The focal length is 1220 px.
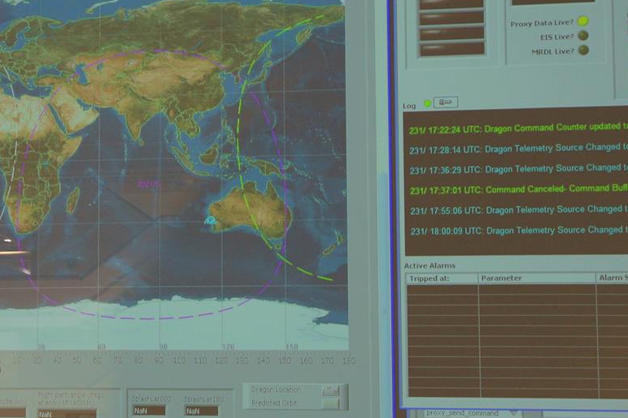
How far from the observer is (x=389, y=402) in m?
8.69

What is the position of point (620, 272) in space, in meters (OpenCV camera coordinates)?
(2.09, 0.45, 8.74)

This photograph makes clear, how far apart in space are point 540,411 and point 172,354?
2.61 meters

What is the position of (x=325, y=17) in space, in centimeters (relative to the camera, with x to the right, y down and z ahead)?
(7, -138, 914)

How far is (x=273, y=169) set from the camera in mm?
9012

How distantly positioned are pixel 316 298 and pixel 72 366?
73.0 inches

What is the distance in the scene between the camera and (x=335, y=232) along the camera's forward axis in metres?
8.91

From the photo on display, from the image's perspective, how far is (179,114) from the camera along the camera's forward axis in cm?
909

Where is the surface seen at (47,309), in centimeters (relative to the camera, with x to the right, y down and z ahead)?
(-198, 74, 894)

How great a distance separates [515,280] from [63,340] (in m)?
3.27

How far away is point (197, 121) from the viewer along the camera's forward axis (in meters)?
9.08

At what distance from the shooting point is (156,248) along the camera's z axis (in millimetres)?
8960

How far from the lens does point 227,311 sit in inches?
348

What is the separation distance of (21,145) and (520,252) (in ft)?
12.2

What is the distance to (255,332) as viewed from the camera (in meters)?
8.81

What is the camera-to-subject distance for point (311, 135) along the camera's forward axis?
29.7 feet

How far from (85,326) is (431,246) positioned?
2.57 meters

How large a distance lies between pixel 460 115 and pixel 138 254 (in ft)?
8.24
